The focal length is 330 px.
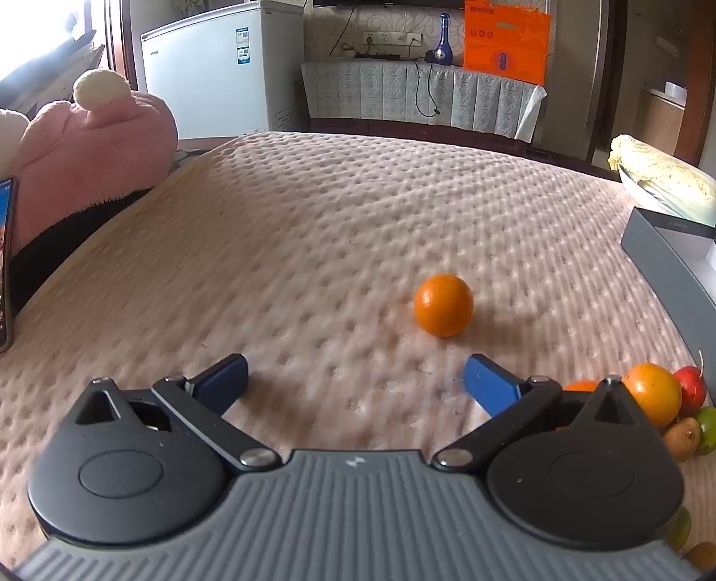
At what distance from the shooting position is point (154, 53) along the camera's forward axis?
4.249 ft

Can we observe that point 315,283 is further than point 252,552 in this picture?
Yes

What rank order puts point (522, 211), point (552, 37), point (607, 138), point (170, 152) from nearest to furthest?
point (522, 211) < point (170, 152) < point (552, 37) < point (607, 138)

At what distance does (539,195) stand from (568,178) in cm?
9.1

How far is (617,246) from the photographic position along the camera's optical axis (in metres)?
0.246

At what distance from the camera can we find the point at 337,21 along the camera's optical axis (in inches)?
63.11

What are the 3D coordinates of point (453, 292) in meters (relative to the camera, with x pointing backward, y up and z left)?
(-0.163, -0.006, -0.048)

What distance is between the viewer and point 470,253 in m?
0.232

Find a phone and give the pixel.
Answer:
[6, 264]

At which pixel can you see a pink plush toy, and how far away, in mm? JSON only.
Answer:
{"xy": [93, 148], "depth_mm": 222}

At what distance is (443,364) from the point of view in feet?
0.524

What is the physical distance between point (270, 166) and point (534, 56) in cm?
152.5

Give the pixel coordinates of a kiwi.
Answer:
[681, 438]

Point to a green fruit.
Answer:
(708, 429)

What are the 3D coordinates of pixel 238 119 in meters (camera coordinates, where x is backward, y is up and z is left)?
(-1.530, 0.844, 0.619)

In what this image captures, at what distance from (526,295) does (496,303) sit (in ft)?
0.087

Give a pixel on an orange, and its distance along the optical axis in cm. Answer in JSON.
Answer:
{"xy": [442, 305], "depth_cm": 16.1}

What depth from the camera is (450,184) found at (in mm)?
322

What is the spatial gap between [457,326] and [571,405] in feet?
0.291

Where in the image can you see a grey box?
[662, 264]

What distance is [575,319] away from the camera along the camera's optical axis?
18.0cm

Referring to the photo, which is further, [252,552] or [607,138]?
[607,138]

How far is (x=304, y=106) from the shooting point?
1.835 m
